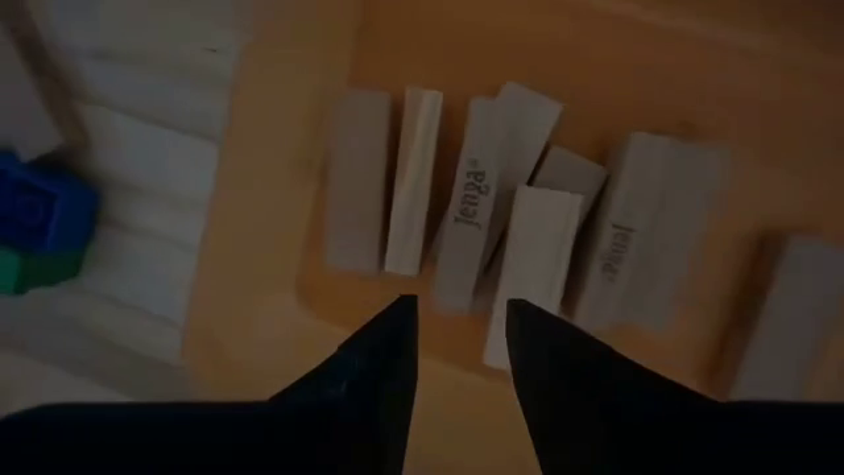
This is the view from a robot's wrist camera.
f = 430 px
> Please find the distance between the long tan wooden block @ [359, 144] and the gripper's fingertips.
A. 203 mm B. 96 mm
B
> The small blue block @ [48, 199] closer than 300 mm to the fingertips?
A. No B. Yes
B
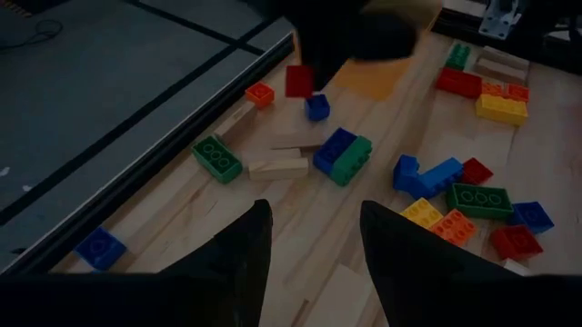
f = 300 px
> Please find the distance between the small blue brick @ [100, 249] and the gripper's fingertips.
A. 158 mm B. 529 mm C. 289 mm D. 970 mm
C
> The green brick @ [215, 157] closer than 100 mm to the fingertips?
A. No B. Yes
A
